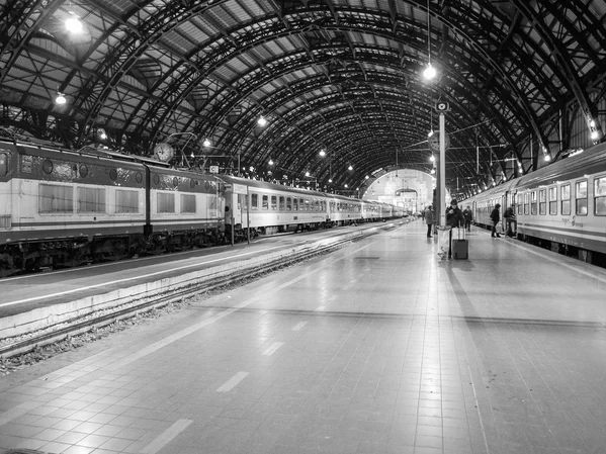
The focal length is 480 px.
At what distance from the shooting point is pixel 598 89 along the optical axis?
25.3 metres

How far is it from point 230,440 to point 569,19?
25947mm

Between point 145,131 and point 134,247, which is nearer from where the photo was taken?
point 134,247

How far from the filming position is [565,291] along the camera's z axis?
9721mm

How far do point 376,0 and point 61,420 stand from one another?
3345cm

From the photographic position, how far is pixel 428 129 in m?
64.0

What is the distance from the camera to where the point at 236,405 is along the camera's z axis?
425 cm

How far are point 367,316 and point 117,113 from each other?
37.3 m

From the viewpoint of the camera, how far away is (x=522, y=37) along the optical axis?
26.8 metres

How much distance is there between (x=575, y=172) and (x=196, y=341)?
1407 cm

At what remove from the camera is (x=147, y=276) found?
36.9 feet

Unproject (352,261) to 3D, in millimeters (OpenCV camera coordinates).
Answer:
(1696, 1178, 16342)

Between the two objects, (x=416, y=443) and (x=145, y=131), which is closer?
(x=416, y=443)

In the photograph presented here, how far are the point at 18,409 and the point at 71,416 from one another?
0.58m

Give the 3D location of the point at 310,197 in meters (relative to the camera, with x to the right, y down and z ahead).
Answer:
(0.62, -2.58, 41.94)

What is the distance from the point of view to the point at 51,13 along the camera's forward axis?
25.5 m

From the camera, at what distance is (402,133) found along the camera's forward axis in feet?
243

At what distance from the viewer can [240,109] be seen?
51663 mm

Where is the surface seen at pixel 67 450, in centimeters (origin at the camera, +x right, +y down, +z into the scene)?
(-172, 164, 349)

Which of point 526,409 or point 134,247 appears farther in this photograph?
point 134,247

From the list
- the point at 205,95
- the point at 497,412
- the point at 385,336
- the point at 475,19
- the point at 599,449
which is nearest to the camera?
the point at 599,449

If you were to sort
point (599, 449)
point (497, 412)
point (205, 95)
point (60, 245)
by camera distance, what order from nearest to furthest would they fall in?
1. point (599, 449)
2. point (497, 412)
3. point (60, 245)
4. point (205, 95)

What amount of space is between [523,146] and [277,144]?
31.3 metres
